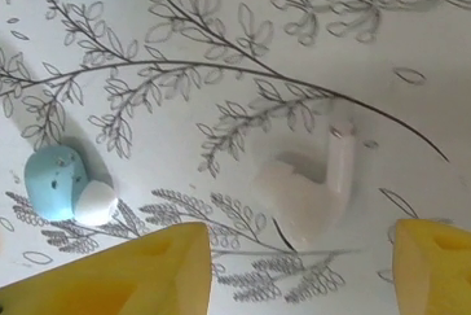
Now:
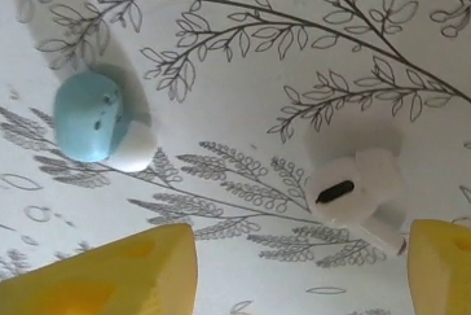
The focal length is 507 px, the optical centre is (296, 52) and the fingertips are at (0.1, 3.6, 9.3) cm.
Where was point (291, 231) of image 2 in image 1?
[252, 267]
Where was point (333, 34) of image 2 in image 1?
[217, 68]
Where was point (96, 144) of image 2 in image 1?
[59, 203]
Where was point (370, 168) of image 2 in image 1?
[293, 186]
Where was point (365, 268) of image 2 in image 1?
[331, 297]
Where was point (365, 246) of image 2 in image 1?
[321, 272]
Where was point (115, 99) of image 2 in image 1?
[70, 162]
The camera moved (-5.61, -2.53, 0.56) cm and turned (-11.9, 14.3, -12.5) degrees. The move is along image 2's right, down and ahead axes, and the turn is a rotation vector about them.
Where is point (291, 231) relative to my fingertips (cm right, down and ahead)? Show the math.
In image 1: (252, 267)
Lens distortion: small
With the camera's turn undone = (252, 267) rotated by (11.9, -14.3, 12.5) degrees = (91, 133)
Disparity in x = 91 - 291 = -200 px
Pixels from centre = 91 - 296 = -205 px
Depth = (focal length * move right - pixels from centre * move ahead) / disparity = (507 * (-5.61) - (-205) * 0.56) / (-200) = (-2844.27 - (-114.8)) / (-200) = -2729.47 / (-200) = 13.6 cm
Right of the camera = (x - centre x) * depth / focal length = (291 - 296) * 13.6 / 507 = -0.1 cm
Down from the camera = (y - centre y) * depth / focal length = (231 - 52) * 13.6 / 507 = 4.8 cm
From the fingertips = (right, down, depth) - fingertips = (-0.1, 4.8, 13.6) - (0.1, 3.6, 9.3) = (-0.2, 1.2, 4.3) cm
Would closing now pinch that exact spot? no
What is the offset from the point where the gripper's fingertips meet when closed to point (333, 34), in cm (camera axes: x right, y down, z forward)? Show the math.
In image 1: (217, 68)
Lens distortion: small
With the camera's turn undone = (217, 68) rotated by (11.9, -14.3, 12.5) degrees = (87, -75)
Disparity in x = 87 - 333 = -246 px
Pixels from centre = 87 - 296 = -209 px
Depth = (focal length * move right - pixels from centre * move ahead) / disparity = (507 * (-5.61) - (-209) * 0.56) / (-246) = (-2844.27 - (-117.04)) / (-246) = -2727.23 / (-246) = 11.1 cm
Right of the camera = (x - centre x) * depth / focal length = (333 - 296) * 11.1 / 507 = 0.8 cm
Down from the camera = (y - centre y) * depth / focal length = (34 - 52) * 11.1 / 507 = -0.4 cm
From the fingertips = (right, down, depth) - fingertips = (0.8, -0.4, 11.1) - (0.1, 3.6, 9.3) = (0.7, -4.0, 1.8) cm
Would closing now pinch that exact spot? no
